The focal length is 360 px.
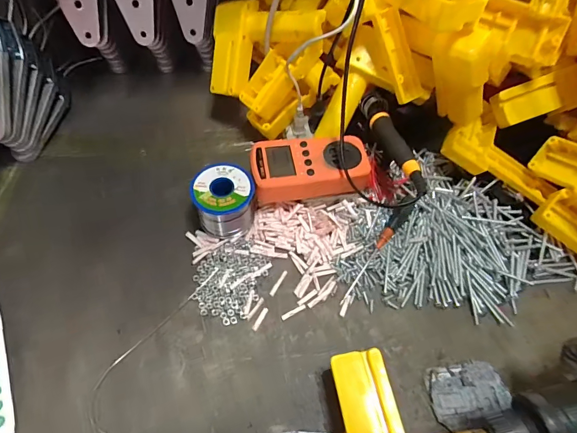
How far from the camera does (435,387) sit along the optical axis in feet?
1.117

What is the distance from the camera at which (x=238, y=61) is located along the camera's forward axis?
44.9cm

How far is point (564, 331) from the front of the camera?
1.263 feet

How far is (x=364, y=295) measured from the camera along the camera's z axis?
15.21 inches

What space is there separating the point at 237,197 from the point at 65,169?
25.2 cm

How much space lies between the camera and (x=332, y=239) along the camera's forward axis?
410mm

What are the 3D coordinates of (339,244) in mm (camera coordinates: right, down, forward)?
(56, 32, 407)

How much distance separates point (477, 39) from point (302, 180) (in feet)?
0.686

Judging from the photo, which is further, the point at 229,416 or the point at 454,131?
the point at 454,131

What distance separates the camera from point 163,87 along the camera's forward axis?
56.3 cm

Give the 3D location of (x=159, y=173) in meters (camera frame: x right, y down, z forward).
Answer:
(-0.166, -0.055, 0.460)

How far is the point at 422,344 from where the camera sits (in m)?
0.366

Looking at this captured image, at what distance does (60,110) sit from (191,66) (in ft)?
0.681

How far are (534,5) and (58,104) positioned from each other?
59.0cm

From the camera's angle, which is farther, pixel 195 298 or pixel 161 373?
pixel 195 298

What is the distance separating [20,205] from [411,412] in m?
0.479

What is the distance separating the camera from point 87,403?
0.314 metres

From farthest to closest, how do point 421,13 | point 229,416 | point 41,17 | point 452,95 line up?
point 41,17 > point 452,95 > point 421,13 > point 229,416

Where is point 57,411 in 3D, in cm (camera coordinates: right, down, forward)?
(-20.2, 17.0, 30.7)

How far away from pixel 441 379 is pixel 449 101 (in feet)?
0.966

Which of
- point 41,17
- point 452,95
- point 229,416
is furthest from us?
point 41,17

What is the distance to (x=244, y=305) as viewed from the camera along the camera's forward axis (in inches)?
14.59

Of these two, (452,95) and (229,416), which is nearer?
(229,416)
